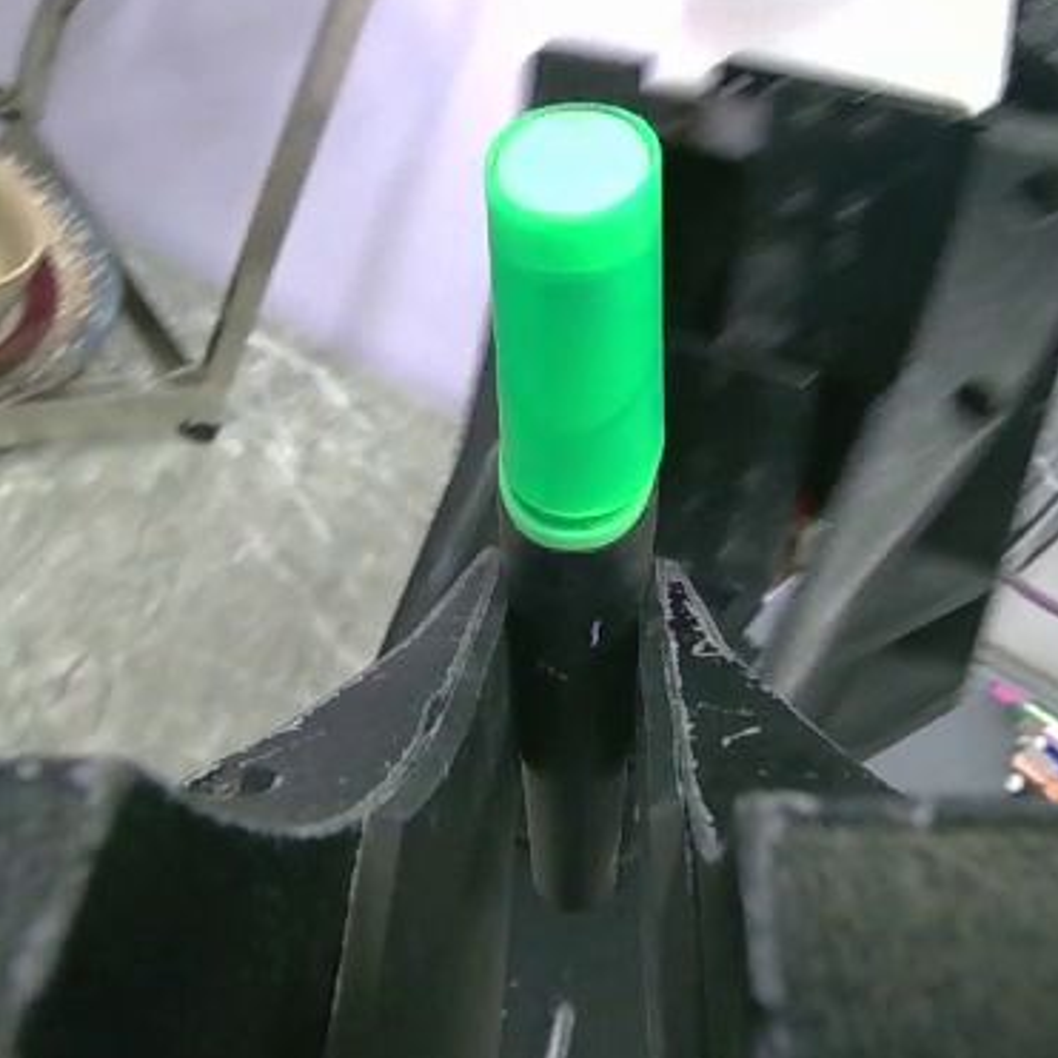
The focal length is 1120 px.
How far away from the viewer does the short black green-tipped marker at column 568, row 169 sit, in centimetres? About 9.2 cm.
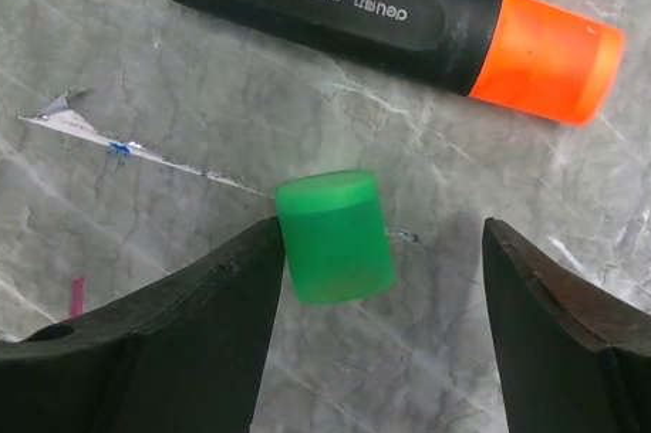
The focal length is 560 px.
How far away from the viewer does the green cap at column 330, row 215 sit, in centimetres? About 13.9 cm.
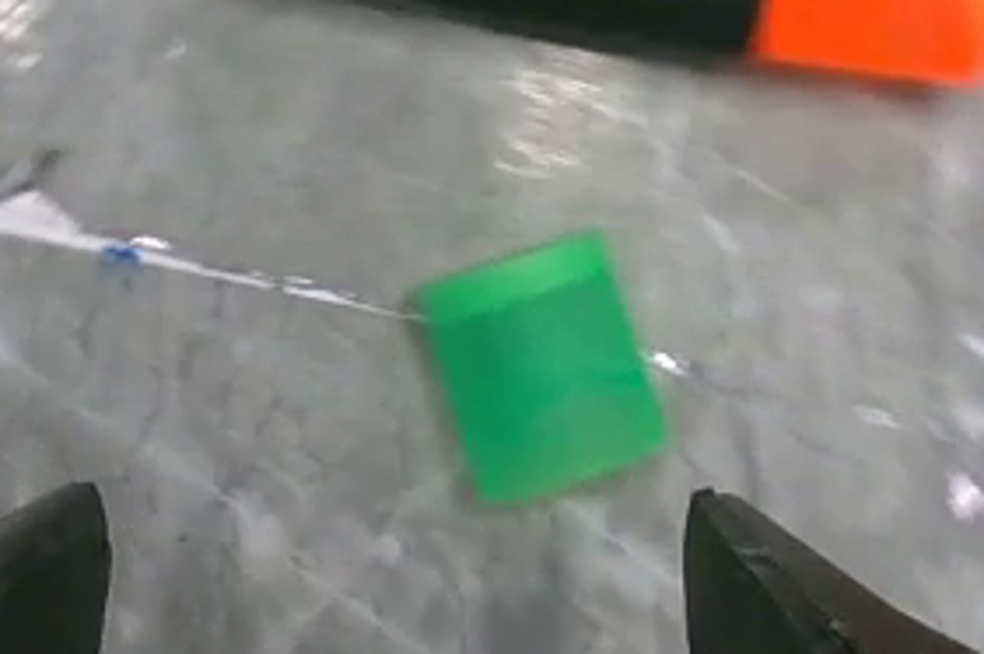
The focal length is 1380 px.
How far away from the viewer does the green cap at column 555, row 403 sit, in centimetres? About 18.0 cm.
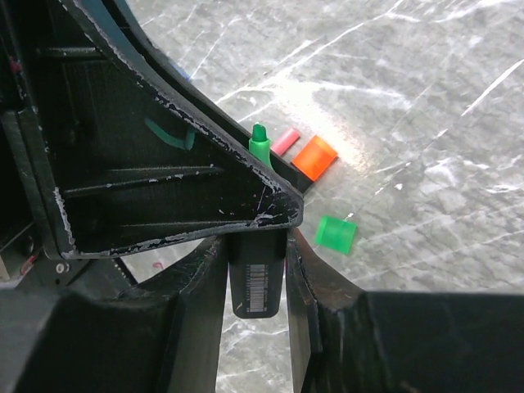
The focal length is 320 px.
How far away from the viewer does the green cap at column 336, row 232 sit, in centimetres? About 27.1 cm.
